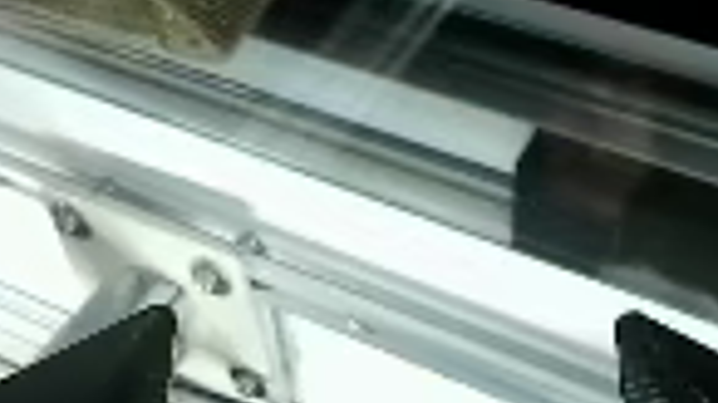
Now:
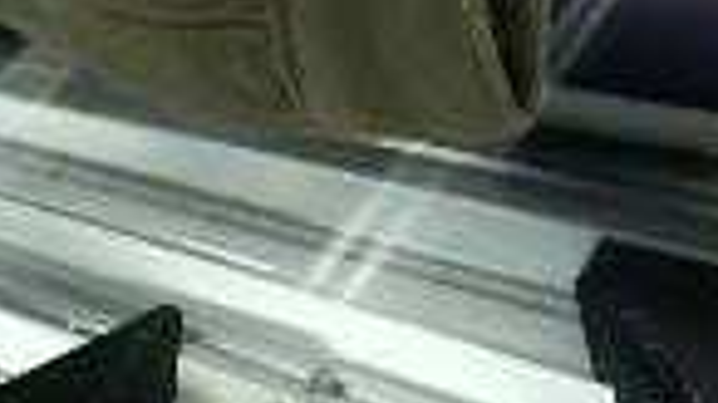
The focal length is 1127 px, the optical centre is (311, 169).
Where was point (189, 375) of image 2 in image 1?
[125, 242]
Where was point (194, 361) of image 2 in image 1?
[135, 228]
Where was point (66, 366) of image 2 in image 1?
on the gripper
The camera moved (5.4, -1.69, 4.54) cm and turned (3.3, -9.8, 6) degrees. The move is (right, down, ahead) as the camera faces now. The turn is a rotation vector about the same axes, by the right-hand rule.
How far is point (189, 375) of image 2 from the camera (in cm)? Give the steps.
Same point in image 1: (125, 242)
Lens distortion: small
Corrected for the turn = (125, 242) rotated by (-3.3, 9.8, -6) degrees = (331, 315)
Parallax in x = 331 − 189 = 142 px
Pixels from centre = 331 − 311 = 20 px
Depth = (focal length × move right − pixels from centre × move ahead) / parallax = (1127 × 5.4 − 20 × 4.54) / 142 = (6085.8 − 90.8) / 142 = 5995 / 142 = 42.2 cm
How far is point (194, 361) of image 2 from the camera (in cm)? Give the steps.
Same point in image 1: (135, 228)
Lens distortion: small
Corrected for the turn = (135, 228) rotated by (-3.3, 9.8, -6) degrees = (339, 300)
Parallax in x = 339 − 194 = 145 px
Pixels from centre = 339 − 311 = 28 px
Depth = (focal length × move right − pixels from centre × move ahead) / parallax = (1127 × 5.4 − 28 × 4.54) / 145 = (6085.8 − 127.12) / 145 = 5958.68 / 145 = 41.1 cm
